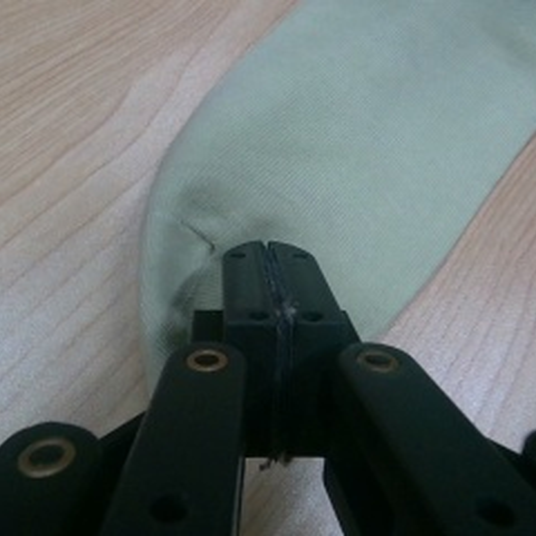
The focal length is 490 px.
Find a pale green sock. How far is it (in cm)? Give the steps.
Position in the image: (345, 150)
Endpoints: (246, 56), (454, 242)
Size in the image = sqrt((454 - 246)^2 + (242 - 56)^2) = 279 px
Real size ≈ 7.5 cm
Distance from the camera = focal length * real size / size in the image = 490 * 7.5 / 279 = 13.2 cm
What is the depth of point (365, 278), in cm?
11.8
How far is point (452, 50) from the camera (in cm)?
14.2
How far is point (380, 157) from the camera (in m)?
0.130
